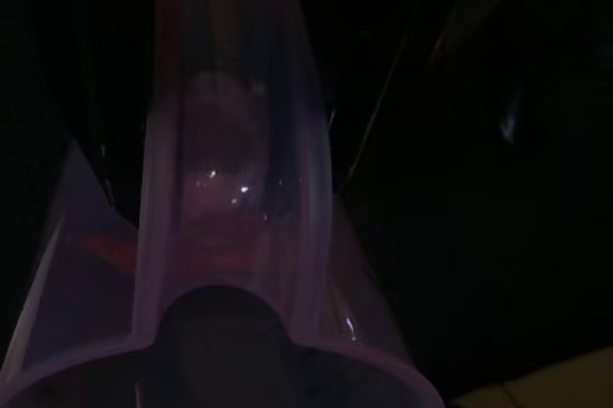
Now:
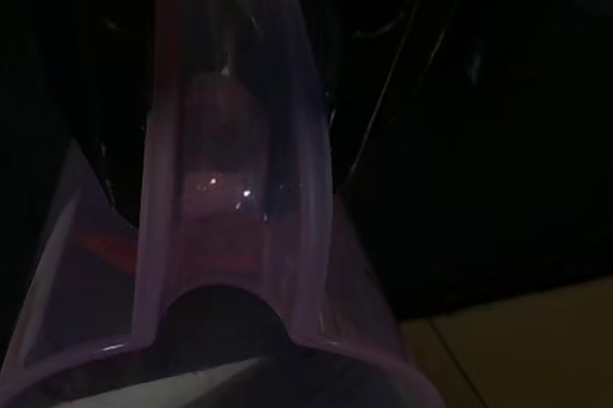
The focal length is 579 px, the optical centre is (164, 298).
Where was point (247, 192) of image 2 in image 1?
moved
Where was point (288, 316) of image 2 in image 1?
on the gripper
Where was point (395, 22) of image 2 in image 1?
on the gripper
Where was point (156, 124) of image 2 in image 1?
on the gripper
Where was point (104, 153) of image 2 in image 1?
on the gripper
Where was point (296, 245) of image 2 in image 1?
on the gripper
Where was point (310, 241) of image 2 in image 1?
on the gripper
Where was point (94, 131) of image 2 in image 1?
on the gripper
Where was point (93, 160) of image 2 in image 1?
on the gripper
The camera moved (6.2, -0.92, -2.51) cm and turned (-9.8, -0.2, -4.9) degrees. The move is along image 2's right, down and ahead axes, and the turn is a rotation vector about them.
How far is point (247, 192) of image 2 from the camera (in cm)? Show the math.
Same point in image 1: it moved, so can't triangulate
Depth by eye ≈ 9.6 cm
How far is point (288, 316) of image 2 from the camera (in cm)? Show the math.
Same point in image 1: it moves with the camera, so can't triangulate
Depth by eye ≈ 8.5 cm
